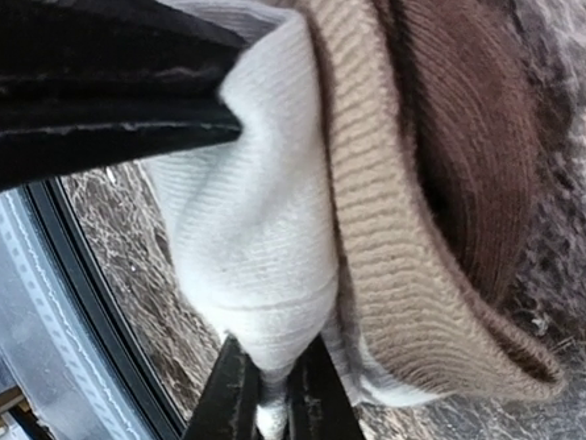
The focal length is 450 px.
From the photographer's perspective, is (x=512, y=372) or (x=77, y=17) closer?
(x=77, y=17)

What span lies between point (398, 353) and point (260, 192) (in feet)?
0.116

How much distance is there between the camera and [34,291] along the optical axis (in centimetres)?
23.5

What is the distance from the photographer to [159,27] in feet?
0.153

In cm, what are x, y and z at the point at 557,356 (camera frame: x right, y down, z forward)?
(4.7, 2.4, 6.8)

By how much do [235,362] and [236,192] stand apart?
2.7 cm

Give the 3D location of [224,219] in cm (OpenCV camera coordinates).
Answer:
(-1.0, 0.0, 6.3)

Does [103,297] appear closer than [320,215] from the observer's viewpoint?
No

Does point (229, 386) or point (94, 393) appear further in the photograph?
point (94, 393)

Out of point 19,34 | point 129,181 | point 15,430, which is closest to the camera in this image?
point 19,34

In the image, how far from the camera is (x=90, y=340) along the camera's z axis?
0.210 meters

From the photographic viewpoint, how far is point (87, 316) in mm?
201

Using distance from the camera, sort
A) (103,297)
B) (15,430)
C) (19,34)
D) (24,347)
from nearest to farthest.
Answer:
1. (19,34)
2. (103,297)
3. (24,347)
4. (15,430)

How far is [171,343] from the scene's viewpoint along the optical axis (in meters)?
0.152

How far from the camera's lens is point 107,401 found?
9.09 inches

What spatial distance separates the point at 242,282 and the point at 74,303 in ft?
0.561

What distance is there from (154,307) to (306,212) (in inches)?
4.06

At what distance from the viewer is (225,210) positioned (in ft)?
0.206

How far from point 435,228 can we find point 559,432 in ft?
0.179

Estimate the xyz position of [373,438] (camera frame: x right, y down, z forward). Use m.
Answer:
(0.021, 0.056, 0.106)

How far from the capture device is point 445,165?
62mm

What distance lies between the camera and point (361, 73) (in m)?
0.056
